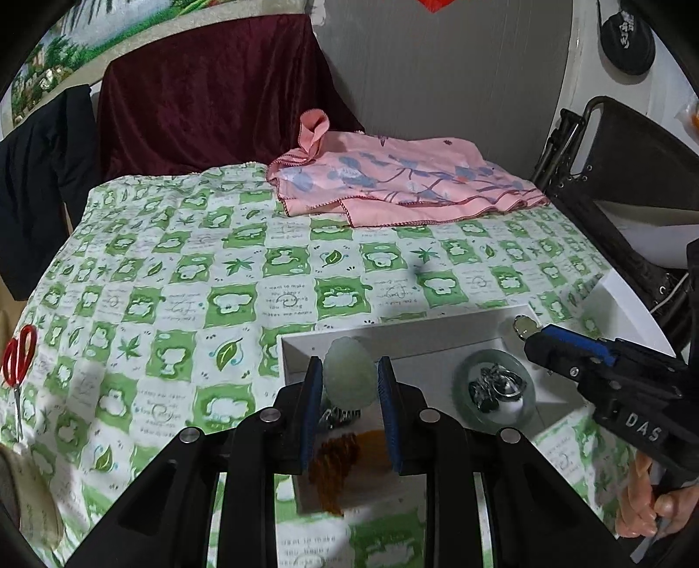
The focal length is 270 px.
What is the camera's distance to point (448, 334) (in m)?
0.178

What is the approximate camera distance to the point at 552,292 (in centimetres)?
25.9

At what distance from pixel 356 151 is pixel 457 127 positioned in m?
0.355

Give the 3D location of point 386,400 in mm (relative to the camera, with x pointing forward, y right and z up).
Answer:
(88, 12, -36)

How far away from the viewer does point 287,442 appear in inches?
2.60

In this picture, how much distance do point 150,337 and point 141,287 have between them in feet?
0.227

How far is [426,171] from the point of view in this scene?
39.1 cm

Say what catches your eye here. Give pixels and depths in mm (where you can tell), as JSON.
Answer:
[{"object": "round green dish", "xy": [493, 390], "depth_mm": 168}, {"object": "white jewelry box", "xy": [392, 339], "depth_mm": 166}, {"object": "pink cloth", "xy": [392, 184]}, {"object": "green-and-white patterned cloth", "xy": [218, 270], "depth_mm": 231}, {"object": "orange bead strand", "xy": [345, 459]}, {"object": "dark folding chair", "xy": [620, 175]}]

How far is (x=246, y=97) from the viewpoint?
32.4 centimetres

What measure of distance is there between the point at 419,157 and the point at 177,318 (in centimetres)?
52.9

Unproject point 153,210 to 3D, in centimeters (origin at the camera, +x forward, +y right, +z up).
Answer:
(29.9, -28.6, 12.6)

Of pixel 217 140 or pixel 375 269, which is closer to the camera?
pixel 375 269

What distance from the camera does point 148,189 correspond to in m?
0.331

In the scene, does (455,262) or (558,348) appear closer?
(558,348)

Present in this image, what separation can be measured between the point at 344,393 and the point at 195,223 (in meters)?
0.282

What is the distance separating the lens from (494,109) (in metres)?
0.543

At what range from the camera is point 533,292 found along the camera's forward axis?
254mm

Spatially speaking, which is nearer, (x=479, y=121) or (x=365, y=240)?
(x=365, y=240)
